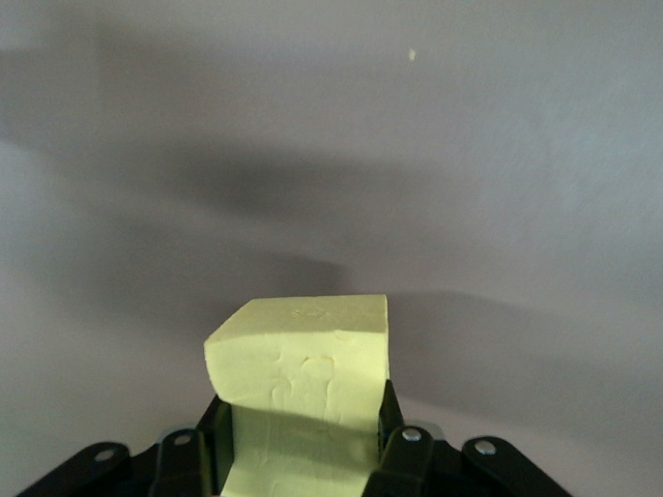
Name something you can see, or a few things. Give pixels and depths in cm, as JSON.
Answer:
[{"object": "yellow block", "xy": [301, 367], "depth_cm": 12.6}]

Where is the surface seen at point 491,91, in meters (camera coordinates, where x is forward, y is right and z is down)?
(0.204, 0.081, -0.081)

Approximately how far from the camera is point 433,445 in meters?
0.111

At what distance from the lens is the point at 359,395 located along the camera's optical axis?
0.126m

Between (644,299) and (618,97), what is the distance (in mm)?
103

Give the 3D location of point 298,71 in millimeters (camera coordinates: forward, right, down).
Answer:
(226, -20, -101)

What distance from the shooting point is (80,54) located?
10.14 inches

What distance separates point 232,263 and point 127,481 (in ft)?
0.546

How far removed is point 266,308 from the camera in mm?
168

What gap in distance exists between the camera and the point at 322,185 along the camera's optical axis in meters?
0.235

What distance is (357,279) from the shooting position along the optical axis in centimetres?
24.1

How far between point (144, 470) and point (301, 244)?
0.511 feet

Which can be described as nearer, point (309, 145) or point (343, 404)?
point (343, 404)

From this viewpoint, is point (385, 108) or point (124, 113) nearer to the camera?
point (385, 108)

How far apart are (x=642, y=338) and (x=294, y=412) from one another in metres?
0.193

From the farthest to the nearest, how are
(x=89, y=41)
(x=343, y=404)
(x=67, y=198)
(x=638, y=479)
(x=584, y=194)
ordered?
1. (x=67, y=198)
2. (x=89, y=41)
3. (x=638, y=479)
4. (x=584, y=194)
5. (x=343, y=404)

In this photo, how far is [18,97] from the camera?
0.276 meters

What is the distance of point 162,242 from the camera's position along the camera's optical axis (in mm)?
271
